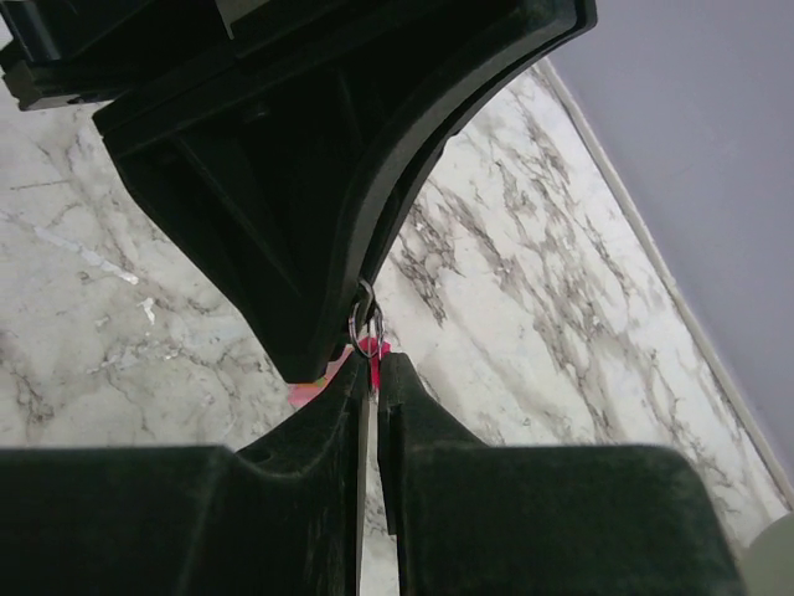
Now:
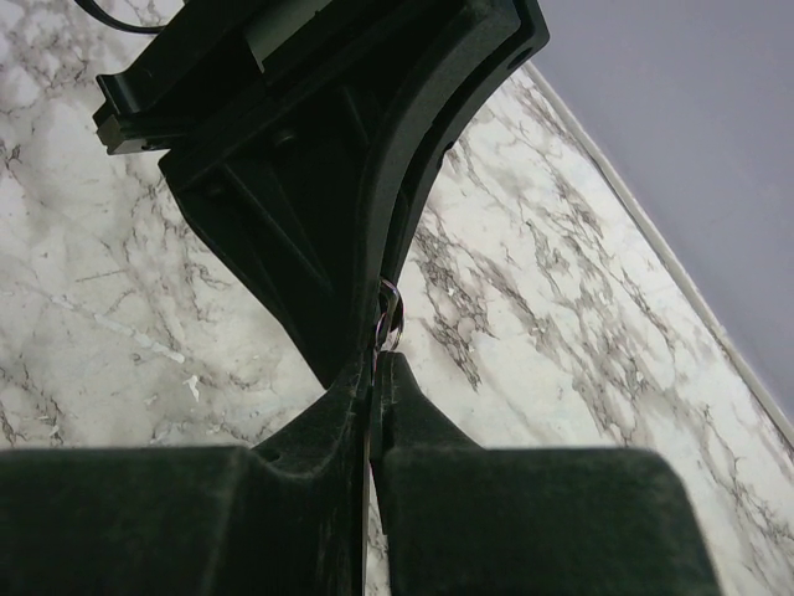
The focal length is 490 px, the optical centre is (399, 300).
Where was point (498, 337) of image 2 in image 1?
[464, 274]
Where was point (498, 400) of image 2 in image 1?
[462, 336]
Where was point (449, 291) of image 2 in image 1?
[417, 226]
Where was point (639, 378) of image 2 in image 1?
[595, 321]
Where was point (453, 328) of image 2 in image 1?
[420, 263]
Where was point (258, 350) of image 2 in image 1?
hidden
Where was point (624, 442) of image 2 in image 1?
[578, 381]
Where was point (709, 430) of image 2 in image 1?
[654, 372]
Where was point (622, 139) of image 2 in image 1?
[593, 86]
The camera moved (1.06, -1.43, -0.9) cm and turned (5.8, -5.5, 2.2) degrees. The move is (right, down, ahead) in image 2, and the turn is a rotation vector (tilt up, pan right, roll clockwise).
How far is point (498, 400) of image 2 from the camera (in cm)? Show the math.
Match in image 1: (462, 336)
Lens distortion: small
Corrected for the turn = (462, 336) rotated by (-5.8, 5.5, -2.2) degrees = (514, 384)
Parallax in x = 514 - 498 = 16 px
Pixels from centre = 514 - 399 = 115 px
Depth = (focal length * move right - pixels from centre * move ahead) / parallax = (490 * 1.06 - 115 * (-0.9)) / 16 = (519.4 - (-103.5)) / 16 = 622.9 / 16 = 38.9 cm
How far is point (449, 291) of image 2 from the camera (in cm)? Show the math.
Match in image 1: (417, 226)
Lens distortion: small
Corrected for the turn = (417, 226) rotated by (-5.8, 5.5, -2.2) degrees = (462, 274)
Parallax in y = 274 - 291 = -17 px
Pixels from centre = 274 - 300 = -26 px
Depth = (focal length * move down - pixels from centre * move ahead) / parallax = (490 * (-1.43) - (-26) * (-0.9)) / (-17) = (-700.7 - 23.4) / (-17) = -724.1 / (-17) = 42.6 cm
